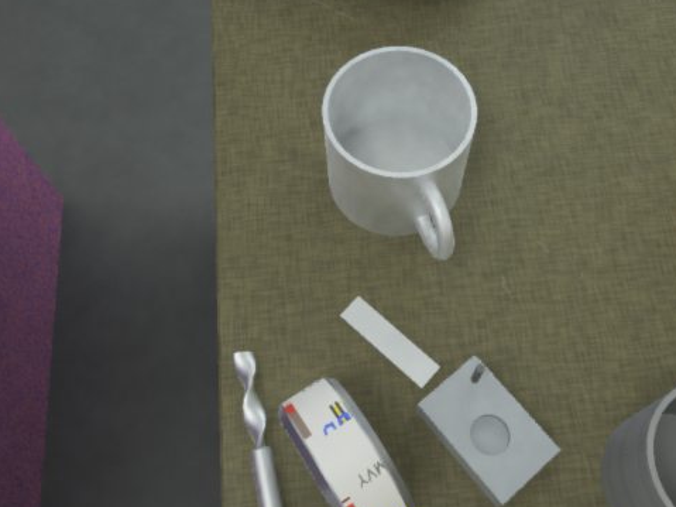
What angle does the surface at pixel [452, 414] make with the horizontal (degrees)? 0
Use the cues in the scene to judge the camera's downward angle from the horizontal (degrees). 68
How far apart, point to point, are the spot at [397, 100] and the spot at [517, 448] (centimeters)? 23.1
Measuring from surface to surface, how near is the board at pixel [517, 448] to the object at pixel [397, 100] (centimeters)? 5.7
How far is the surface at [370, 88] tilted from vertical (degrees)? 0
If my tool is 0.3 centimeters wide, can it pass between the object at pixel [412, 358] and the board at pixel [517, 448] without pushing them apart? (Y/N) Y
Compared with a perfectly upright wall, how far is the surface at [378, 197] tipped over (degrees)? 0
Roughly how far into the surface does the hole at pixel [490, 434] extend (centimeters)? 0.6
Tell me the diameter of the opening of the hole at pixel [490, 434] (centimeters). 2.2
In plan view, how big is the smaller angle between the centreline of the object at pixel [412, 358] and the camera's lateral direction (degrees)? 43
